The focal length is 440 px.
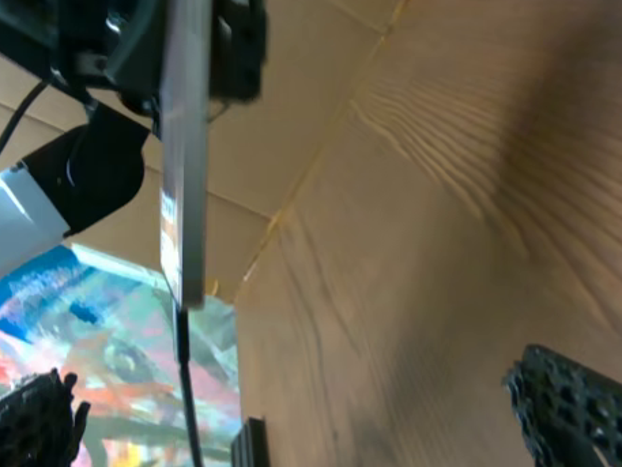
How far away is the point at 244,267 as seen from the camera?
91.1 centimetres

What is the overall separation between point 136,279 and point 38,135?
33.8cm

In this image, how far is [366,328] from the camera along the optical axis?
0.47 meters

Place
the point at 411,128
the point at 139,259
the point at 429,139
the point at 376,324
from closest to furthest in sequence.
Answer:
the point at 376,324
the point at 429,139
the point at 411,128
the point at 139,259

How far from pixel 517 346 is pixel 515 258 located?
6.7 cm

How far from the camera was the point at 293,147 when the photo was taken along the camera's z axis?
80.4 centimetres

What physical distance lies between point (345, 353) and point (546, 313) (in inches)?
9.38

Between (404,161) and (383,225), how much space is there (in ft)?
0.27

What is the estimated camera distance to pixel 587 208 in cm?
30.4

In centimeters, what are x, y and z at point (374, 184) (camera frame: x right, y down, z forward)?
(8.1, -6.3, 57.6)

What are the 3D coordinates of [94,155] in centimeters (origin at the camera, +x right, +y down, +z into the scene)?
(-13.4, -4.8, 26.3)

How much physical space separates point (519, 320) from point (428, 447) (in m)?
0.12

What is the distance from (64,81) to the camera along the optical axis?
0.20 meters

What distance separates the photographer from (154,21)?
6.08 inches

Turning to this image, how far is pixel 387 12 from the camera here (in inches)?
28.57

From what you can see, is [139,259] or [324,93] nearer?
[324,93]

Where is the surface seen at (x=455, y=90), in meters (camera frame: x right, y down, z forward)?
(0.156, -0.156, 0.493)

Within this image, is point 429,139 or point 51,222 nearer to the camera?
point 51,222

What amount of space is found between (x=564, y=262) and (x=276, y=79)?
0.57 meters

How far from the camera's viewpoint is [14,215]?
0.25m

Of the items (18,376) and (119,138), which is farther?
(18,376)

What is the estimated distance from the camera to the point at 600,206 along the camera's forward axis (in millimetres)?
296

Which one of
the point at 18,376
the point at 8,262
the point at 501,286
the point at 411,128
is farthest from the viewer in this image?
the point at 18,376
